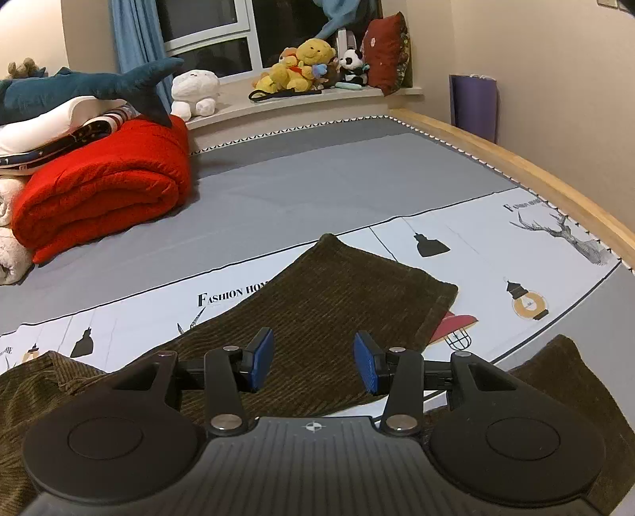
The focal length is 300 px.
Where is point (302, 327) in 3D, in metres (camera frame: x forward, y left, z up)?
(0.371, 0.019, -0.077)

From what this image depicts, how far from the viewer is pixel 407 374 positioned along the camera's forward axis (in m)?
0.08

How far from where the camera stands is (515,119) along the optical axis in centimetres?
94.3

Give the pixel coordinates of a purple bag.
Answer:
[474, 105]

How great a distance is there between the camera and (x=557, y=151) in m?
0.81

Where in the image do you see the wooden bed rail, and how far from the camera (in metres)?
[536, 179], 0.568 metres

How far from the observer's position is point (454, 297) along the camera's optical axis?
1.266ft

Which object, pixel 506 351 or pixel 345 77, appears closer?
pixel 506 351

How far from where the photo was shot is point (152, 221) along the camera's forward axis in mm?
707

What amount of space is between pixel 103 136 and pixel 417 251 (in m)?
0.87

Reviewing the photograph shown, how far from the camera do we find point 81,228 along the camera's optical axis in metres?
0.64

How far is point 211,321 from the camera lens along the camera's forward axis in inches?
15.49

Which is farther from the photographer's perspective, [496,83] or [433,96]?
[433,96]

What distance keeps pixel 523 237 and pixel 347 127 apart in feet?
2.87

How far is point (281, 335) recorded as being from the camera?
36.1cm

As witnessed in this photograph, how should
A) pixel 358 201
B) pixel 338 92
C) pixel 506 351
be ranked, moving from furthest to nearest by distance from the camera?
pixel 338 92 → pixel 358 201 → pixel 506 351

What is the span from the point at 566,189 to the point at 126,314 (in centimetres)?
97.9

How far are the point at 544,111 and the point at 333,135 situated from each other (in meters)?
0.88

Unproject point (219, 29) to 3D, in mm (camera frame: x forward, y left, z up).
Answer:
(1456, 662, 1611)
